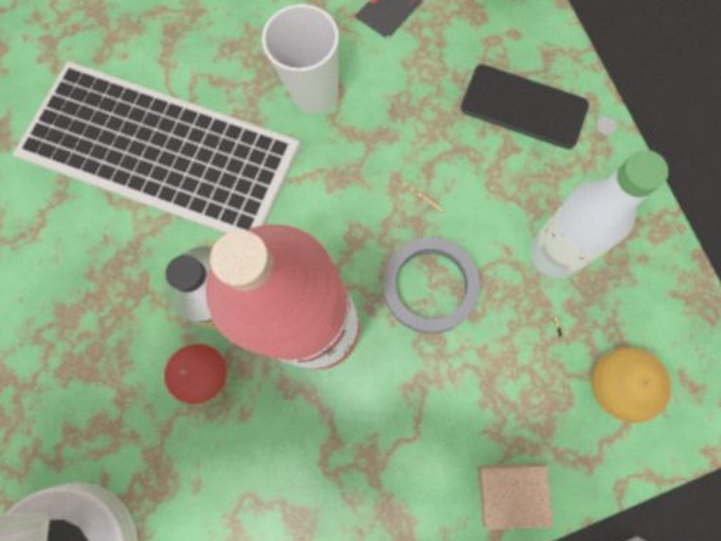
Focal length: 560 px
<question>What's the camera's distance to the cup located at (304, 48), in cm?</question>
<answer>62.7 cm</answer>
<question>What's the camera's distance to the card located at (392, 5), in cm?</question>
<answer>68.8 cm</answer>
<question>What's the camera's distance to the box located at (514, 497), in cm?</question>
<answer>52.7 cm</answer>
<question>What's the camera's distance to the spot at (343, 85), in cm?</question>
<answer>66.8 cm</answer>
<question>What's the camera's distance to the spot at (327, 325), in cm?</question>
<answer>38.6 cm</answer>
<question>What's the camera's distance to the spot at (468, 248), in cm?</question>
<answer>61.3 cm</answer>
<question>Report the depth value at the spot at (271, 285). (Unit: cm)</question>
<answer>32.4 cm</answer>
